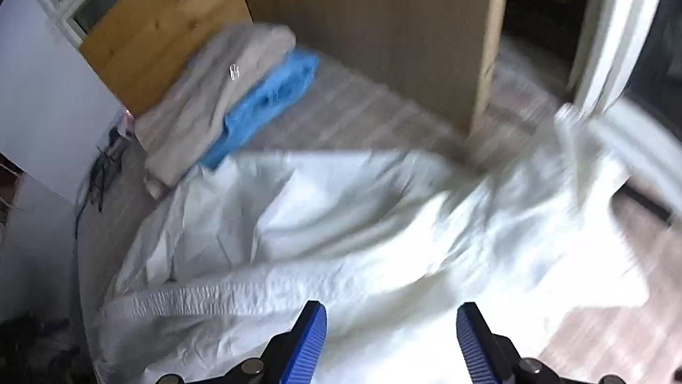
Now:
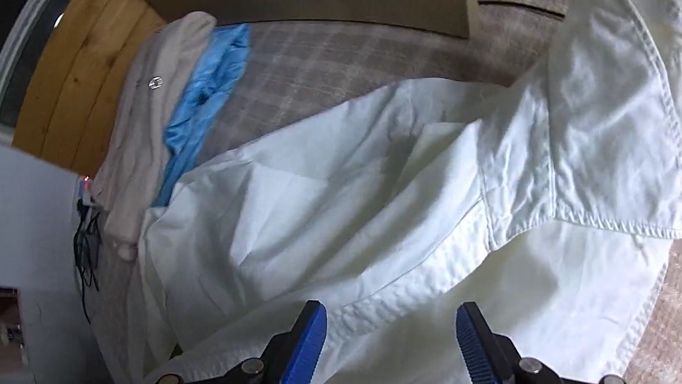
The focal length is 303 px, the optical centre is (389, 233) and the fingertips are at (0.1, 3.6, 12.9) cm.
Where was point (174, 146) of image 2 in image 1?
[228, 126]
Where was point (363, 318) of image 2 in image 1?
[333, 289]
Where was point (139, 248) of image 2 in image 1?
[176, 192]
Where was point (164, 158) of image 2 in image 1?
[218, 132]
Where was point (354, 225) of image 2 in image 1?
[347, 231]
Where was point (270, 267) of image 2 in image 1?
[281, 241]
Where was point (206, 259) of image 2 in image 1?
[230, 221]
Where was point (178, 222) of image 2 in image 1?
[215, 187]
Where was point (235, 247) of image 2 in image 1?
[261, 220]
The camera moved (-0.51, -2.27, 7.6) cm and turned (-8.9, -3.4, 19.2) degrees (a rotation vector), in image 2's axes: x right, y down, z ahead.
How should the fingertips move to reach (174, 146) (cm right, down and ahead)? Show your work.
In image 1: (228, 126)
Lens distortion: too large to triangulate
Depth by eye ≈ 22.8 cm
Right of the camera ≈ -20.7 cm
Down from the camera ≈ -8.4 cm
Offset = (right, down, depth) - fingertips = (-20.7, -8.4, 22.8) - (0.1, 3.6, 12.9) = (-20.8, -12.0, 9.9) cm
Between the fingers? no
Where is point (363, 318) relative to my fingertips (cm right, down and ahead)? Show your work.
In image 1: (333, 289)
Lens distortion: small
Without the rotation = (333, 289) rotated by (8.9, 3.4, -19.2) degrees = (365, 254)
Shift in y = 254 - 318 = -64 px
Pixels from centre = 254 - 233 = 21 px
Depth = (focal length × move down - pixels from centre × move ahead) / shift = (303 × (-2.27) - 21 × 7.6) / (-64) = (-687.81 - 159.6) / (-64) = -847.41 / (-64) = 13.2 cm
Right of the camera = (x - centre x) × depth / focal length = (363 - 389) × 13.2 / 303 = -1.1 cm
Down from the camera = (y - centre y) × depth / focal length = (318 - 233) × 13.2 / 303 = 3.7 cm
Offset = (right, down, depth) - fingertips = (-1.1, 3.7, 13.2) - (0.1, 3.6, 12.9) = (-1.2, 0.1, 0.3) cm
Between the fingers? yes
